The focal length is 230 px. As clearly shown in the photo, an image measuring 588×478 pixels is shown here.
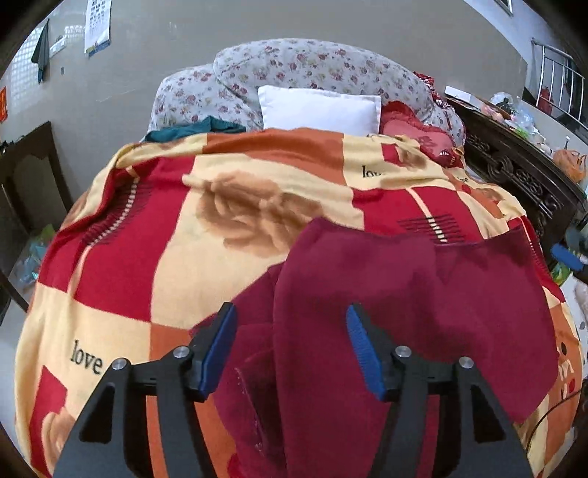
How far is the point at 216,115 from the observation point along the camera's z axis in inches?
23.88

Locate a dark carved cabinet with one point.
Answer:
[515, 169]

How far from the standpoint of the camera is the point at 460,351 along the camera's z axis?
0.14 meters

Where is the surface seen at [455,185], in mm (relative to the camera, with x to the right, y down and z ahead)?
(361, -136, 390)

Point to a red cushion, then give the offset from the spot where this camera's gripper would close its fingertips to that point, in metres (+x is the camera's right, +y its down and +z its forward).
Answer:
(412,125), offset (0.454, -0.499, 0.547)

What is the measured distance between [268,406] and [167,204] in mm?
254

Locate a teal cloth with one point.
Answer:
(199, 128)

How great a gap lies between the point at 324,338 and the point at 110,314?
0.20 m

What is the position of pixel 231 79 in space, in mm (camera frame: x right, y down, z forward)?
(-202, -557, 580)

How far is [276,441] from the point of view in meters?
0.10

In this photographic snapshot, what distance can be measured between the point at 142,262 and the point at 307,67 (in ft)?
2.50

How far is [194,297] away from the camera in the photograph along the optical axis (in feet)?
0.59

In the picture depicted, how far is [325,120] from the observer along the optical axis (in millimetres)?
587

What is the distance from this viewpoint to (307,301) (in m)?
0.16

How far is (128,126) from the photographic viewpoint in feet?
2.65

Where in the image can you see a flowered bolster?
(312, 70)

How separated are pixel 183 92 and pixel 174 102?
0.05 m

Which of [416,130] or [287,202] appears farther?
[416,130]

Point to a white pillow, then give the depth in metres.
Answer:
(320, 106), 0.586 metres

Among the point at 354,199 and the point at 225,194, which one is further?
the point at 354,199

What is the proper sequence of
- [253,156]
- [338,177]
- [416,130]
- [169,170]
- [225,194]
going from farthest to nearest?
[416,130] → [338,177] → [253,156] → [169,170] → [225,194]

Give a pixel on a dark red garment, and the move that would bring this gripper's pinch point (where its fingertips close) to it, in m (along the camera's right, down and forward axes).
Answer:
(386,301), offset (0.073, 0.007, 0.032)

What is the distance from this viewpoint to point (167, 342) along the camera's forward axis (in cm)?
15.9
